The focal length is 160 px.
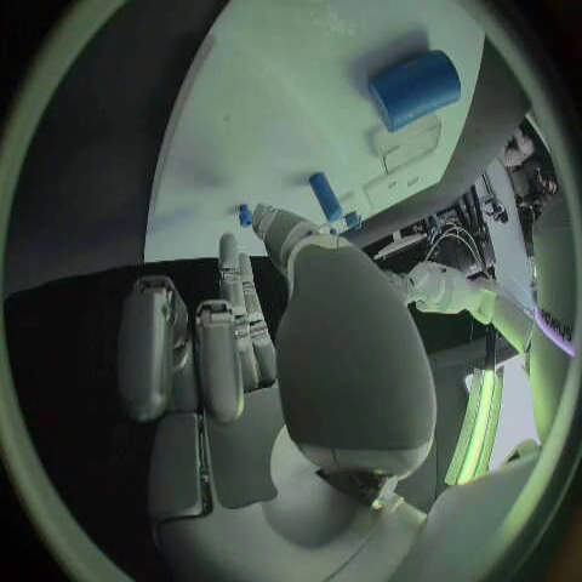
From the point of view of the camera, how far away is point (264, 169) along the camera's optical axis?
122 mm

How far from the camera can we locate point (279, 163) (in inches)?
4.76

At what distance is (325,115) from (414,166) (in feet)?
0.55

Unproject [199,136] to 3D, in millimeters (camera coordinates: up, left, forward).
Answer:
(74, 53, 73)

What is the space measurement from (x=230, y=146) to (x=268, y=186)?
0.06 metres

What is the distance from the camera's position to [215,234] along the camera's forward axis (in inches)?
7.33

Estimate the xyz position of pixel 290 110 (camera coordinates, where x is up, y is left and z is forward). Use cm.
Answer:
(9.2, -0.2, 8.1)

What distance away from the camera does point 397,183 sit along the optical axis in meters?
0.20

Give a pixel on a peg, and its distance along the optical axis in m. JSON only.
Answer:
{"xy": [325, 195], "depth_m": 0.132}

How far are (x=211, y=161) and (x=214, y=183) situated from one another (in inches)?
0.82

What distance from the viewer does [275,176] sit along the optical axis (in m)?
0.14

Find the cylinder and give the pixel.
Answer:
(416, 89)

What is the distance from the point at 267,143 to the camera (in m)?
0.10

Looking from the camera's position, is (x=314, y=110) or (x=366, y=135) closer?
(x=314, y=110)

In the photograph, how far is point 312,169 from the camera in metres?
0.14

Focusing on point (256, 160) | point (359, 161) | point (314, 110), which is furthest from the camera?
point (359, 161)

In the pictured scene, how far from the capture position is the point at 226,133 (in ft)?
0.26

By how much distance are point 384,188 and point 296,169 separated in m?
0.16

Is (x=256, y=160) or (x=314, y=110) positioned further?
(x=256, y=160)
